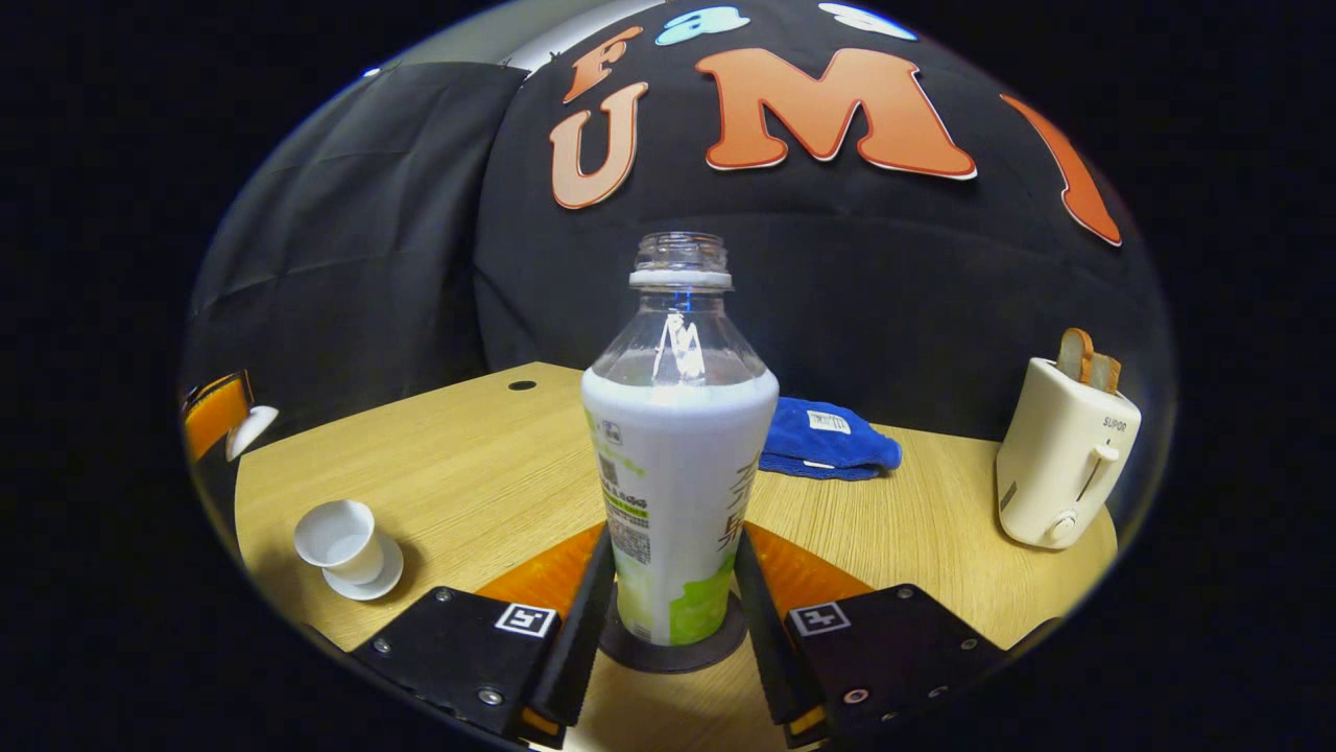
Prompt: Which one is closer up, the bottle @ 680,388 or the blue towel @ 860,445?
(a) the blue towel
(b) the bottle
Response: b

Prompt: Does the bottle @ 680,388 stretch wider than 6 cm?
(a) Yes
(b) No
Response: b

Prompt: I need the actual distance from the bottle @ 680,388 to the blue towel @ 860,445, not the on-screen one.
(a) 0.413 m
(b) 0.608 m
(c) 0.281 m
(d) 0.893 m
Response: c

